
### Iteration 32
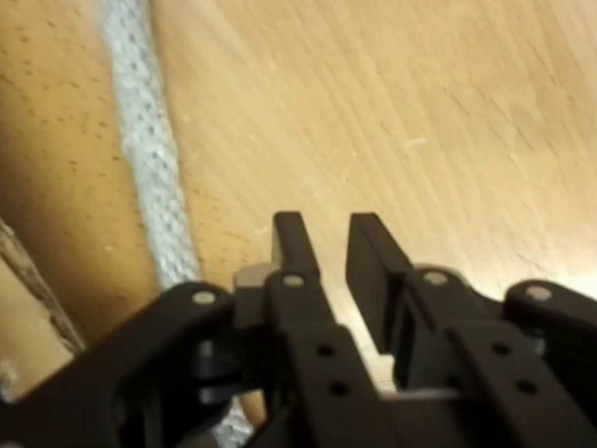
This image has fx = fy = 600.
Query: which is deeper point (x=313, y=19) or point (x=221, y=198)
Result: Point (x=221, y=198).
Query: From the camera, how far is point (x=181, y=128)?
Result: Approximately 21.9 cm.

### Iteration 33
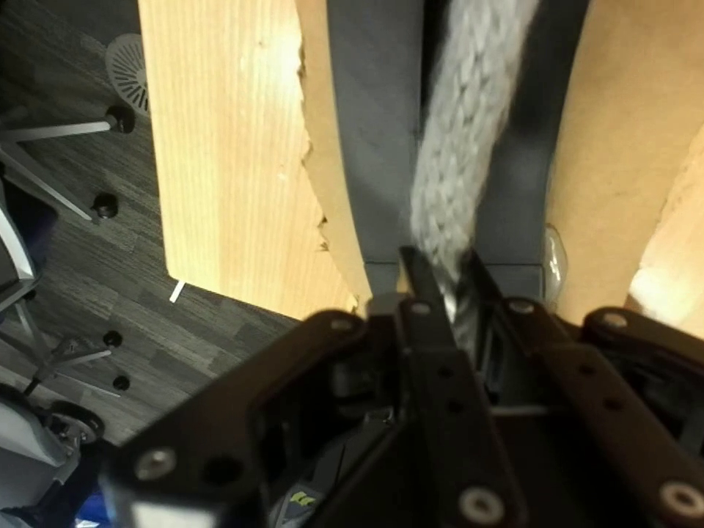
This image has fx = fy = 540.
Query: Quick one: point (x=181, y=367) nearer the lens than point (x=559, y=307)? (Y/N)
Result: N.
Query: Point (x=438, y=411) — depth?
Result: Approximately 8.5 cm.
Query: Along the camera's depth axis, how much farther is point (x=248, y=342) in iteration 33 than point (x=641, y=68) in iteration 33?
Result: Approximately 189.6 cm.
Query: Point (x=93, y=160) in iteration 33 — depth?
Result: Approximately 157.2 cm.
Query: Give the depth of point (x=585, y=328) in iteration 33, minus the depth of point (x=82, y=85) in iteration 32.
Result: -9.1 cm.
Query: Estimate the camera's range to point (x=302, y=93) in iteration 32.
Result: Approximately 21.2 cm.
